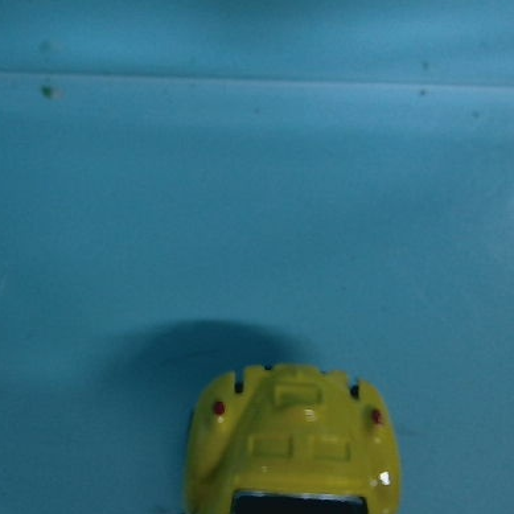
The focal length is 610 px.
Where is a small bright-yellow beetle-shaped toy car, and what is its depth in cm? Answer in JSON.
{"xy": [293, 486], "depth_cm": 11.0}
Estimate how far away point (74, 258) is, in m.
0.15
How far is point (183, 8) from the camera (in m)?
0.14
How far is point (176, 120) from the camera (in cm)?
14.3
